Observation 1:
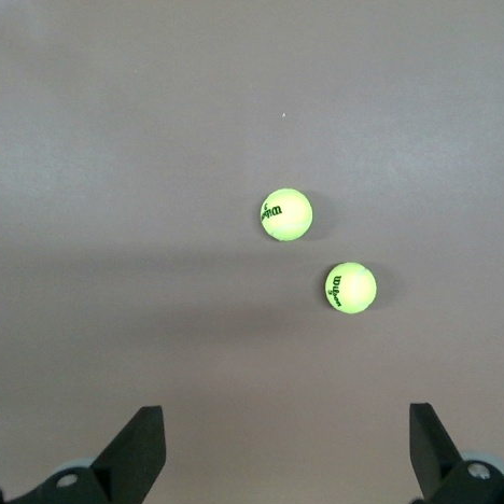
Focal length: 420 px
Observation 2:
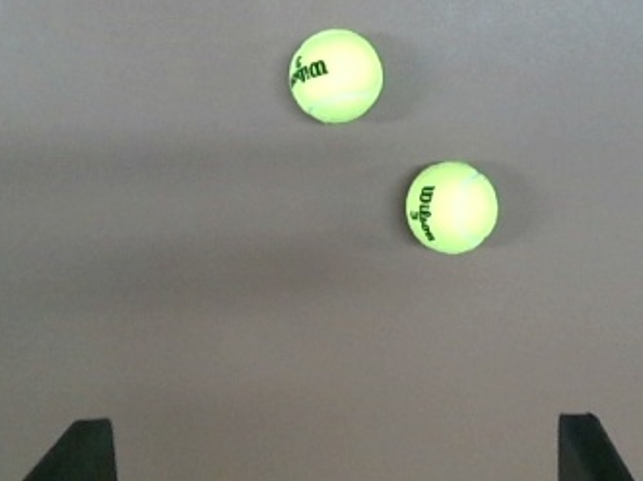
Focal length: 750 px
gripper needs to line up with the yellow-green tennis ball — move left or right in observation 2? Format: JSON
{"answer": "right"}
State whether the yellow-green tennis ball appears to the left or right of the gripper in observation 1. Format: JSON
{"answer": "right"}
